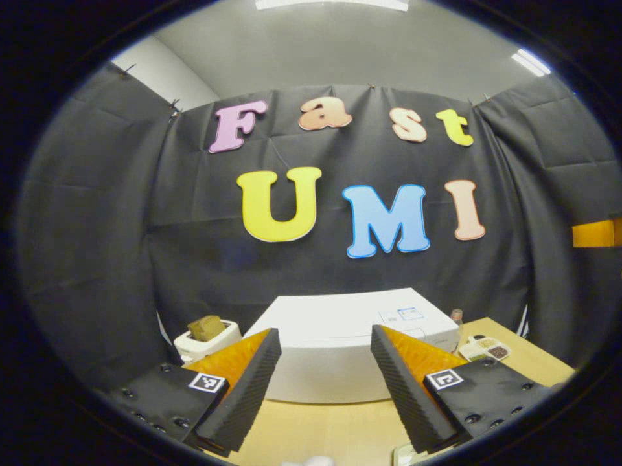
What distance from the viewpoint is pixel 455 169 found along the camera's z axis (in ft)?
2.657

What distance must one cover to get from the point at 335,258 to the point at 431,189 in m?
0.565

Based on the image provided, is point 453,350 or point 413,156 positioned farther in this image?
point 413,156

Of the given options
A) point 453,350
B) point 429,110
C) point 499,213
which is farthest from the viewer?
point 429,110

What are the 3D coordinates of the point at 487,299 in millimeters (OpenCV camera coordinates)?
(867, 373, 696)

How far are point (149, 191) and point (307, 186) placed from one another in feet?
2.570

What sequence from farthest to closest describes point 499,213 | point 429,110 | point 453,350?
point 429,110, point 499,213, point 453,350

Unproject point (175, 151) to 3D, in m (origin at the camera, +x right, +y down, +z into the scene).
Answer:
(-0.736, -0.500, 0.863)

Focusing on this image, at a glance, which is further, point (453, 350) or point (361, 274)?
point (361, 274)

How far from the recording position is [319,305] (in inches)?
22.29

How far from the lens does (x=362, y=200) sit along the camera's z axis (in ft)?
2.688

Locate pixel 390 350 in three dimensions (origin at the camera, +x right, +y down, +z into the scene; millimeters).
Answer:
(46, 80, 99)

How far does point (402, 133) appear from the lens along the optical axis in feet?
2.821

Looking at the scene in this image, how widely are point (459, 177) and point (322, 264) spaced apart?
0.821 metres

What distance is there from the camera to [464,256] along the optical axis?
0.748 metres

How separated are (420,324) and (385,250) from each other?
1.554ft

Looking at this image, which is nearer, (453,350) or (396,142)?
(453,350)

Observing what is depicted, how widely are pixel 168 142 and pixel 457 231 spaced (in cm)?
157.5

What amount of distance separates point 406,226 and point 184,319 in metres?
1.122

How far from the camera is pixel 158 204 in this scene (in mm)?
800

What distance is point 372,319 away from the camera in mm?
424

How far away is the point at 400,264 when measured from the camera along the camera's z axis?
787 millimetres

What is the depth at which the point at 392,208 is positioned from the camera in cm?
81.1
